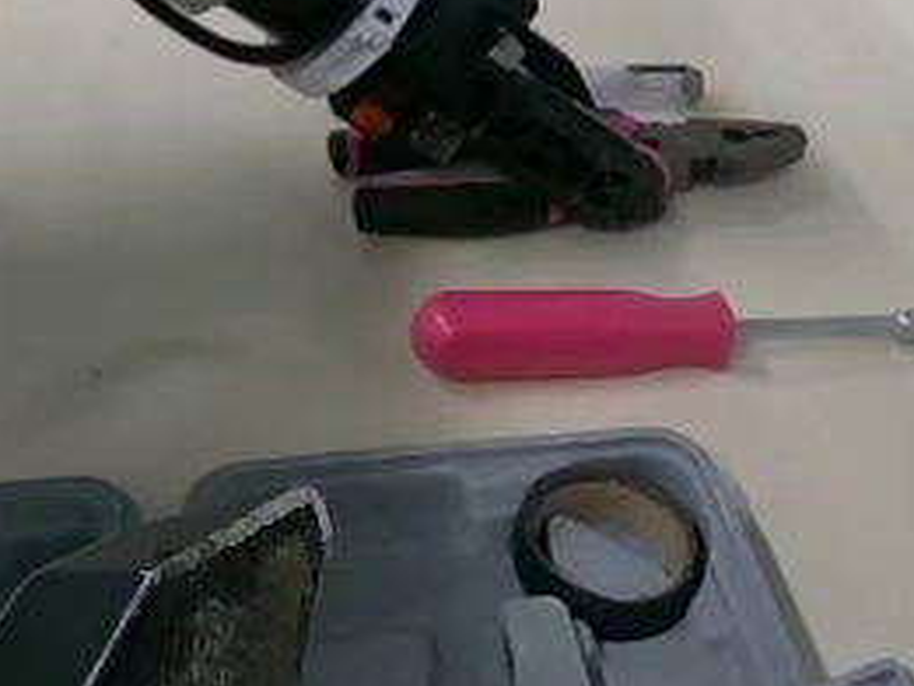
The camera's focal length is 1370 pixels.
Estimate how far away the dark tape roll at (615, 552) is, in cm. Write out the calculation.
True size ≈ 4.5 cm
Edge pixels: (525, 496), (692, 600)
Apparent size = √((692 - 525)² + (600 - 496)²) = 197 px
Depth = focal length · true size / apparent size = 1370 · 4.5 / 197 = 31.3 cm
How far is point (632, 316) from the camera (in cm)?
36.4
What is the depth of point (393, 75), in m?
0.37
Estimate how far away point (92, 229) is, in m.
0.39
